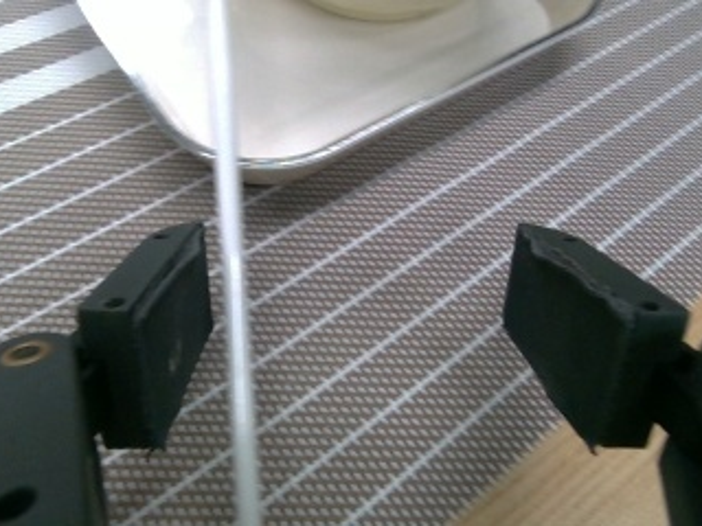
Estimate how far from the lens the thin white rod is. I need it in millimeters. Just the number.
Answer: 114
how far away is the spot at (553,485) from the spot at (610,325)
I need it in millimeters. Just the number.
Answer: 53
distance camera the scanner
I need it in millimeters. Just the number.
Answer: No scanner visible.
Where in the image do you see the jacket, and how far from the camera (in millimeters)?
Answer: No jacket in this image.
